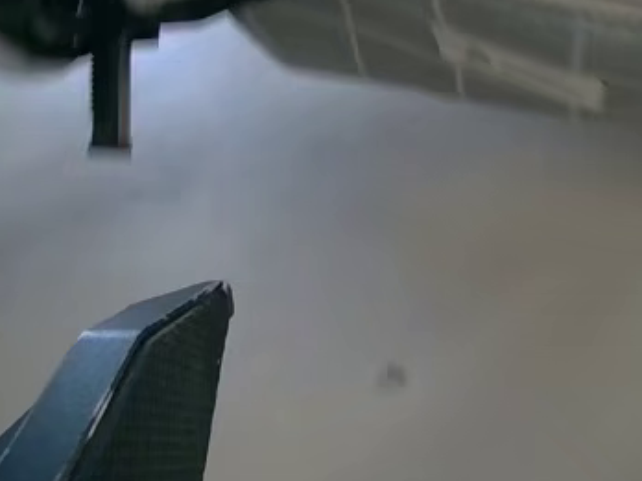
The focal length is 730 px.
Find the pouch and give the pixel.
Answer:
[563, 17]

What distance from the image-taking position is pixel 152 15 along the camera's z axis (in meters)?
0.235

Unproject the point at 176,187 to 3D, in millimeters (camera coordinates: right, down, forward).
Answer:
(-59, -22, 312)

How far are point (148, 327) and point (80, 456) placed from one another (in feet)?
0.064

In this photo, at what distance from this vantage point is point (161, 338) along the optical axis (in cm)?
8.0

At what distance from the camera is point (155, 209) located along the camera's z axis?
304mm

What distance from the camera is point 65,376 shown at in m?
0.073

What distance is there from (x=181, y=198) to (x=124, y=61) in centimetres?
6.5

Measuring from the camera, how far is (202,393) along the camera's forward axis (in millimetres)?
92

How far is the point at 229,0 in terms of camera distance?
0.222 meters

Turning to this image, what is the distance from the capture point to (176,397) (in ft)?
0.269

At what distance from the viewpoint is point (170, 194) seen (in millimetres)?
309

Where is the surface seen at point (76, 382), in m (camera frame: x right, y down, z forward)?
(-0.023, 0.013, 0.072)

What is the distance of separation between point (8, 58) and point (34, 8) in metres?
0.023
